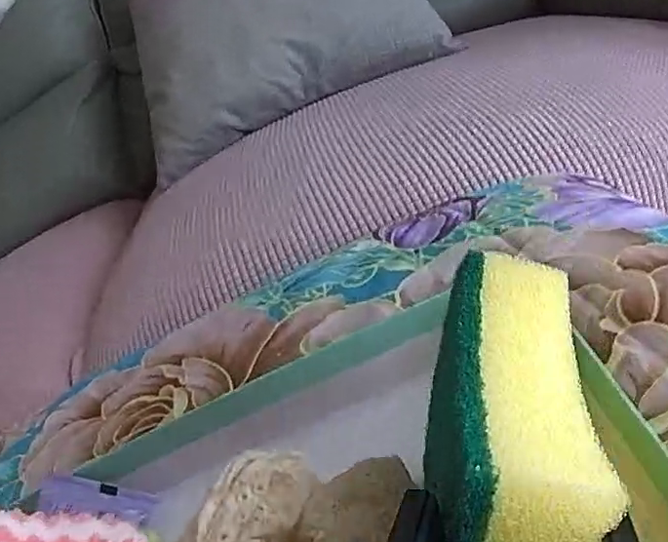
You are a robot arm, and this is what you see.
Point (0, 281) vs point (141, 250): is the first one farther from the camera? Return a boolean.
true

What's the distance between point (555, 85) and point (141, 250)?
16.5 in

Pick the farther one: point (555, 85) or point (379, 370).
point (555, 85)

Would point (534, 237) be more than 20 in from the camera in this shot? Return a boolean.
false

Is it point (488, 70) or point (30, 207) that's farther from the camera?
point (30, 207)

